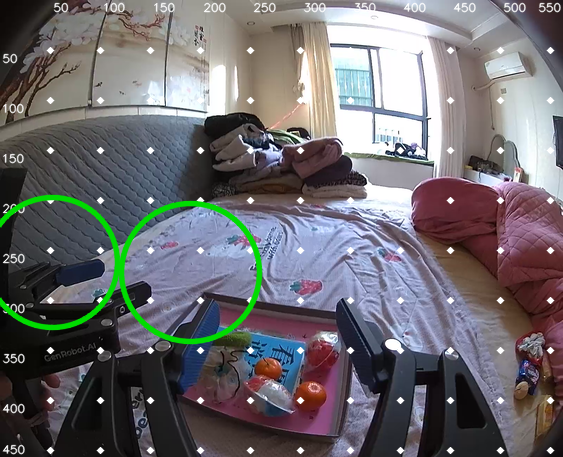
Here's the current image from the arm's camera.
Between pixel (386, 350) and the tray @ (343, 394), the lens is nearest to pixel (386, 350).
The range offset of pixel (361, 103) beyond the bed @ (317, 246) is two hundred one centimetres.
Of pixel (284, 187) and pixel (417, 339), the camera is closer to pixel (417, 339).
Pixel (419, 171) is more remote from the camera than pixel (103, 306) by two hundred nineteen centimetres.
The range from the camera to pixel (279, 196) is one hundred twenty-four centimetres.
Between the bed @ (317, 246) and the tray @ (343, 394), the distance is forty-five centimetres.
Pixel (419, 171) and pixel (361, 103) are one hundred forty-one centimetres apart.
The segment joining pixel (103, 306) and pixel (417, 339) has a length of forty-three centimetres.
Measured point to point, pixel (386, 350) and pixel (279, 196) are one hundred twenty-two centimetres apart.
